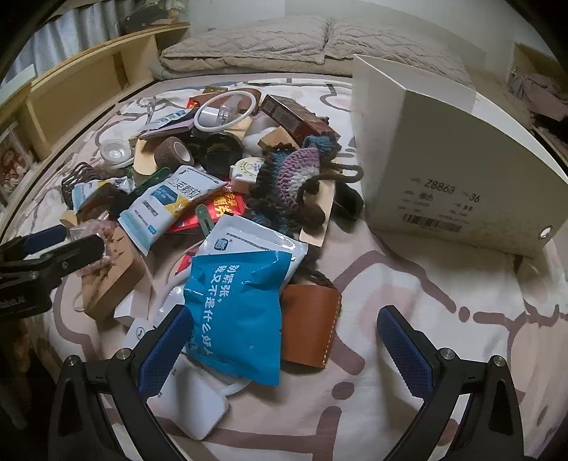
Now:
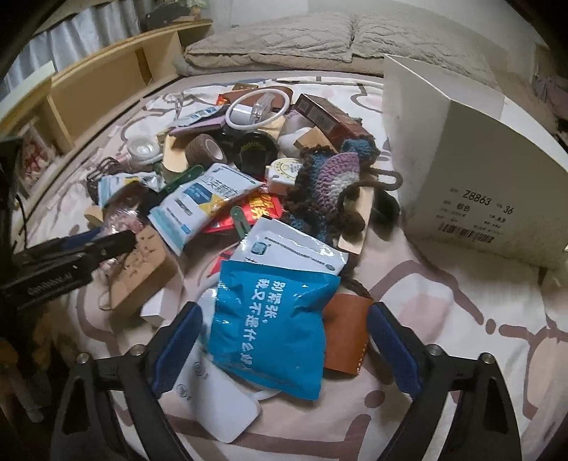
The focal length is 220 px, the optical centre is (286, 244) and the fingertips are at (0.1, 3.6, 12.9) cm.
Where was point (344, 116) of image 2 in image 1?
[311, 116]
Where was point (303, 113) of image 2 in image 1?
[268, 114]
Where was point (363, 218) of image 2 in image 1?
[323, 211]
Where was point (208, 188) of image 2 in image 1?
[173, 189]
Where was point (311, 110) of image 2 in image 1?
[275, 110]
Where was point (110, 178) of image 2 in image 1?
[84, 183]
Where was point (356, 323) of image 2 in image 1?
[320, 314]
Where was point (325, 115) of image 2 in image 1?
[289, 114]
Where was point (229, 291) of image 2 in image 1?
[196, 281]
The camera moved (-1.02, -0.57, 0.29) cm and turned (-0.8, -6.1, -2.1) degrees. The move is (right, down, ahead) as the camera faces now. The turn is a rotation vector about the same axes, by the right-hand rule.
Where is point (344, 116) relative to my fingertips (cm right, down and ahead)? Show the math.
Same point in image 1: (311, 116)
Lens distortion: too large to triangulate
Estimated depth ≈ 21.8 cm
Right of the camera ≈ 6.8 cm
Down from the camera ≈ -14.9 cm
Offset = (right, down, depth) - fingertips = (6.8, -14.9, 21.8) - (0.1, 3.6, 12.9) = (6.7, -18.5, 8.9) cm
Would the fingertips close on that exact spot? no
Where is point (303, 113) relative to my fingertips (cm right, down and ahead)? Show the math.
Same point in image 1: (268, 114)
Lens distortion: too large to triangulate
Estimated depth ≈ 21.6 cm
Right of the camera ≈ 1.9 cm
Down from the camera ≈ -14.8 cm
Offset = (right, down, depth) - fingertips = (1.9, -14.8, 21.6) - (0.1, 3.6, 12.9) = (1.8, -18.4, 8.7) cm
Would the fingertips close on that exact spot? no
